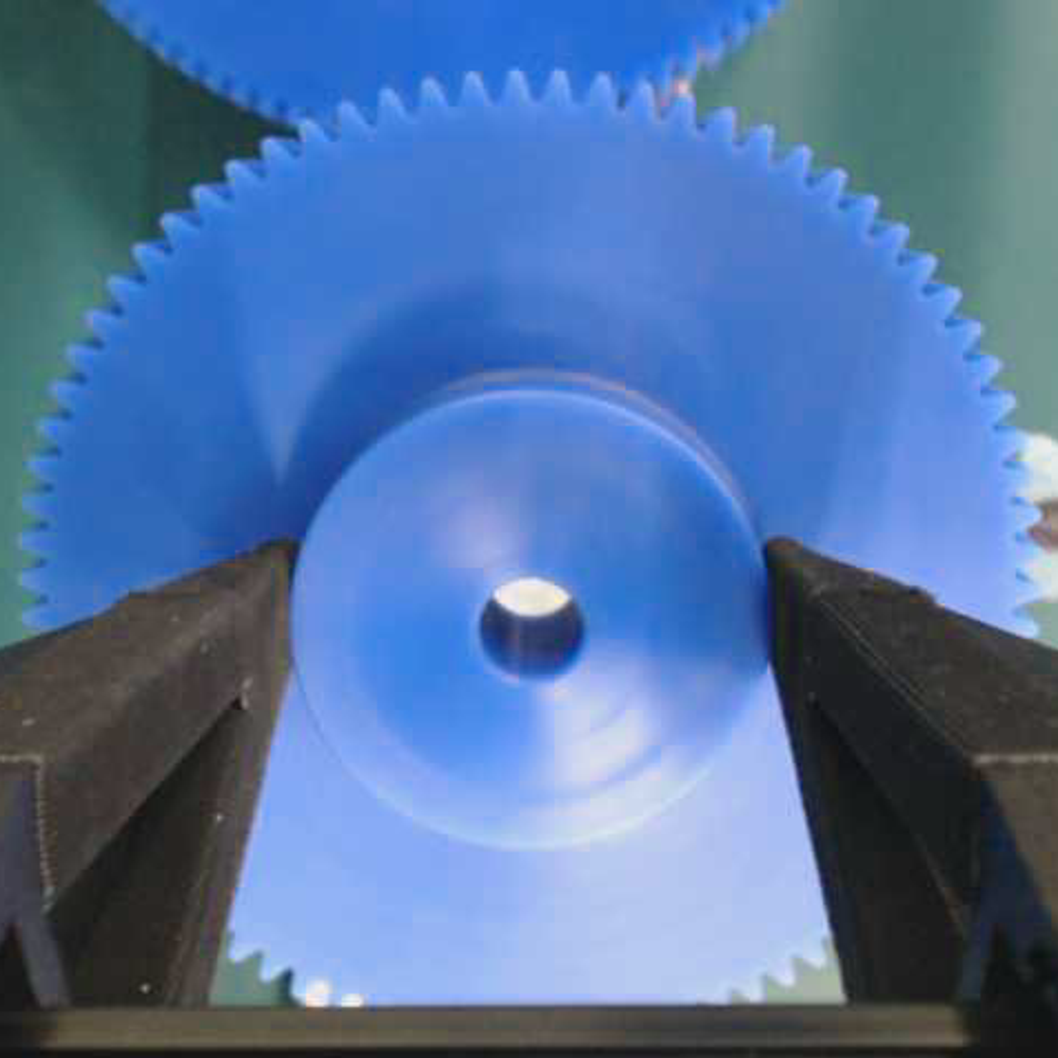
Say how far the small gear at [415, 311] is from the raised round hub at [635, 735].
56 millimeters.

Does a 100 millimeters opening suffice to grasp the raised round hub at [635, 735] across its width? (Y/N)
Y.

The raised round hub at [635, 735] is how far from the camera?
164 millimeters.

